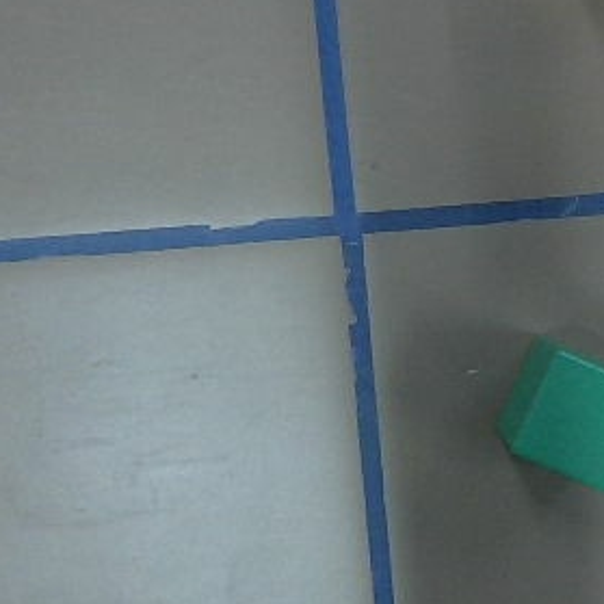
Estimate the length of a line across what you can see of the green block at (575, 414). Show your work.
Actual span ≈ 5.3 cm
Opposite edges: (552, 469), (599, 362)
Span in the image = √((599 − 552)² + (469 − 362)²) = 117 px
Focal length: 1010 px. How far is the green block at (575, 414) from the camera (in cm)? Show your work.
Depth = focal length × actual span / span in the image = 1010 × 5.3 / 117 = 45.8 cm
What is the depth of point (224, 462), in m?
0.487
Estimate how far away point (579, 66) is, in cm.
46.2
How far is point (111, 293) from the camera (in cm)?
46.8
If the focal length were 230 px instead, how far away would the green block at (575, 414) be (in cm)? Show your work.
Depth = focal length × actual span / span in the image = 230 × 5.3 / 117 = 10.4 cm
